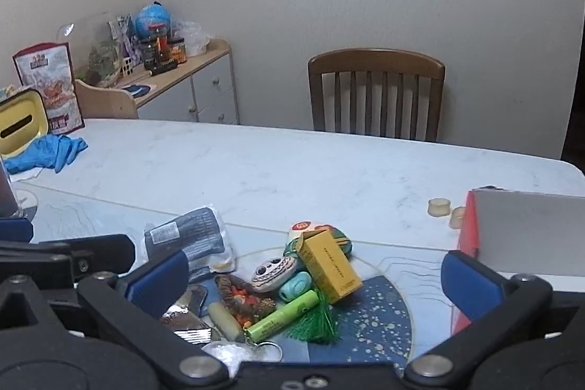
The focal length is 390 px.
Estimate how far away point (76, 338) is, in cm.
5.6
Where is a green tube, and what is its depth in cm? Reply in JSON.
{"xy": [283, 317], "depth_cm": 37.0}
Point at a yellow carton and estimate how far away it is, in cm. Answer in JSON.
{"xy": [321, 254], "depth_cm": 39.8}
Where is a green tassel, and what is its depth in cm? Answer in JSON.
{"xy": [315, 326], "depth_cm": 36.9}
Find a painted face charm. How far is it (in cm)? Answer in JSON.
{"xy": [271, 274], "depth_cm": 39.1}
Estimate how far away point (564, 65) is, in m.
1.184
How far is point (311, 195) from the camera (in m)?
0.592
